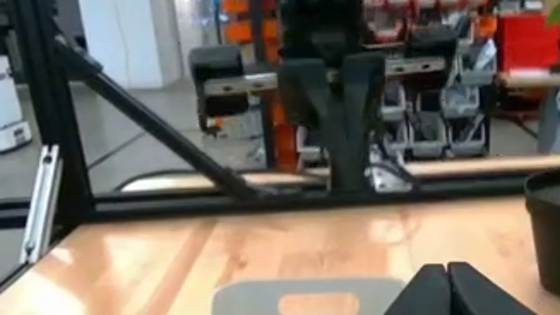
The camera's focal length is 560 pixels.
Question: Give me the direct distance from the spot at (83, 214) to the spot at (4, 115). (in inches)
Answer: 154.8

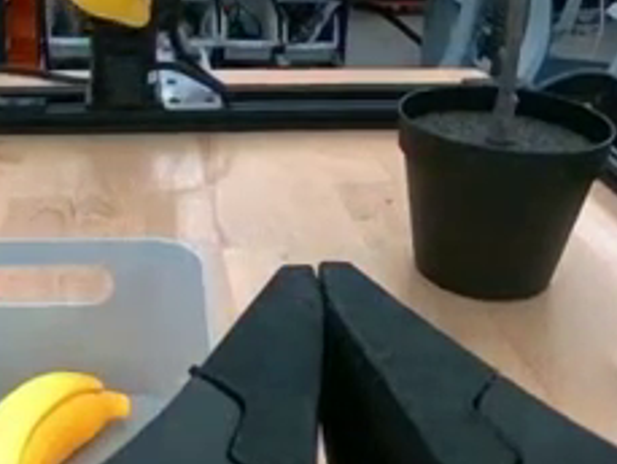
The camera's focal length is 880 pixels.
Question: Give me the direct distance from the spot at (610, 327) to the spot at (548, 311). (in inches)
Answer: 1.3

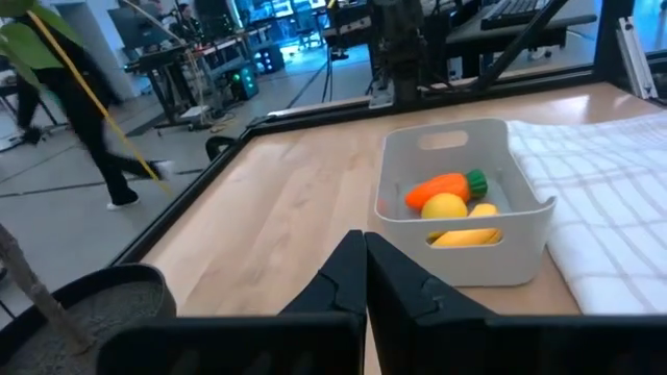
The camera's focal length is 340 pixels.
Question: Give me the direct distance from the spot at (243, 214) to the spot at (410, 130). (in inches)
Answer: 10.2

